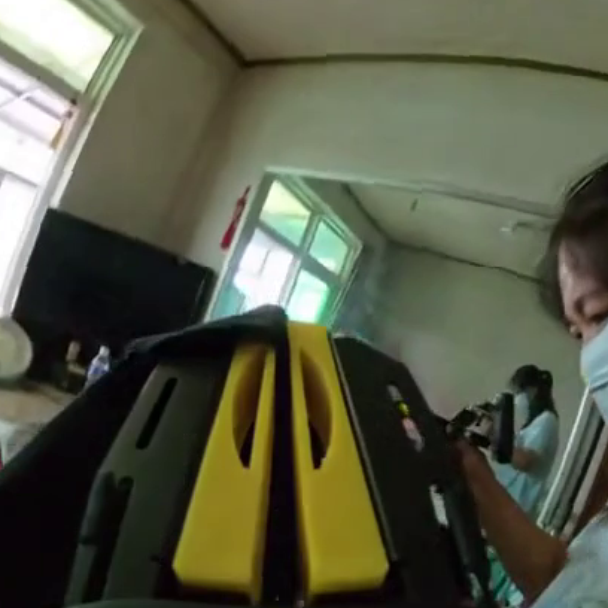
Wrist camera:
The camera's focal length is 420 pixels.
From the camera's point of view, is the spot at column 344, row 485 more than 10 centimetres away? no
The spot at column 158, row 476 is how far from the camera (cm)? 7
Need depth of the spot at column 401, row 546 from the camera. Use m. 0.06
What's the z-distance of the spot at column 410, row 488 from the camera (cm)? 7
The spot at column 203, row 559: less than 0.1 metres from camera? yes
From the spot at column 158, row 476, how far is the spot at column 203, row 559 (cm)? 2
